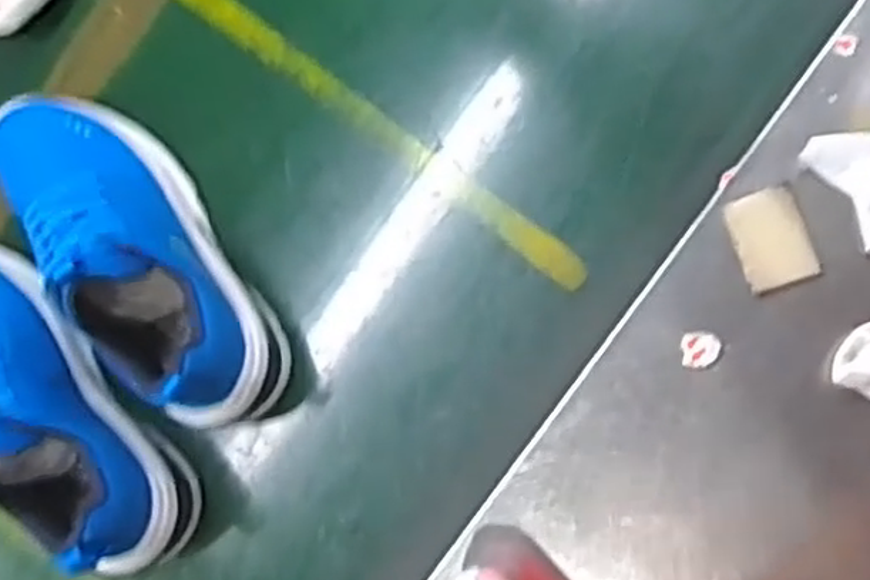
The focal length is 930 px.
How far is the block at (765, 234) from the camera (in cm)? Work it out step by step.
Edges: (752, 192), (787, 288)
Physical size ≈ 5.9 cm
Size in pixels = √((787 - 752)² + (288 - 192)²) = 102 px
Depth = focal length · physical size / size in pixels = 930 · 5.9 / 102 = 53.8 cm
